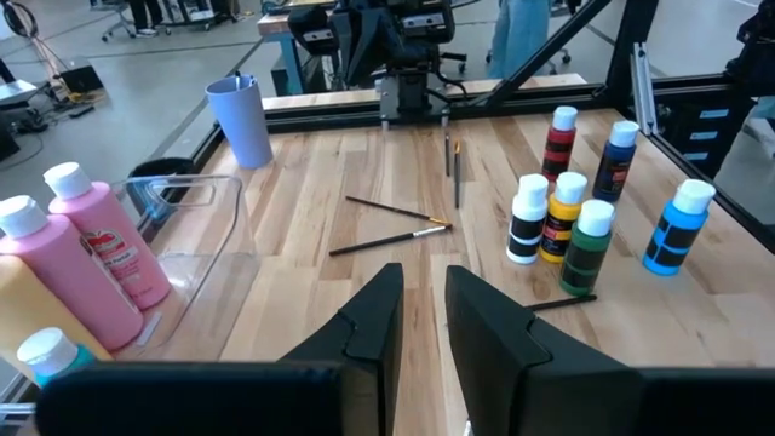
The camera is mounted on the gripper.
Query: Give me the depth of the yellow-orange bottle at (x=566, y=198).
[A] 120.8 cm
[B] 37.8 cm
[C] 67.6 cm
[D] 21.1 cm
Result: B
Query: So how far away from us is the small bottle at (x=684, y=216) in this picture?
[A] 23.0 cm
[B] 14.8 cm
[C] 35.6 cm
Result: C
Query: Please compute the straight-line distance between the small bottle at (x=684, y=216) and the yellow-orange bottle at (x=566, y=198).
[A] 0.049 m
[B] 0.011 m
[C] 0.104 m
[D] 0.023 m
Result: C
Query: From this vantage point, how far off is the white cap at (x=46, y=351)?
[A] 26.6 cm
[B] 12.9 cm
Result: A
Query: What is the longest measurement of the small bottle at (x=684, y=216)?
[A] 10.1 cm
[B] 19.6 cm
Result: A
